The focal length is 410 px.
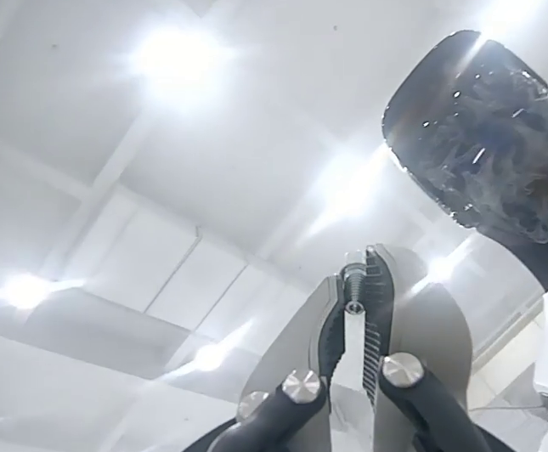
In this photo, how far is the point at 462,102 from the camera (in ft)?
1.21

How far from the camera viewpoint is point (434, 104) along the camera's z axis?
1.259 ft

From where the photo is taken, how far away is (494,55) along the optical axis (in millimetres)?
369

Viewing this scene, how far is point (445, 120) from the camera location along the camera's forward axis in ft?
1.23

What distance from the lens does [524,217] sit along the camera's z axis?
339 millimetres

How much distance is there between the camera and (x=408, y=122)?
15.60 inches

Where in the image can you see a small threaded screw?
(354, 286)

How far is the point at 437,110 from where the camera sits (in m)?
0.38

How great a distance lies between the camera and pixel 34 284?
4045 mm
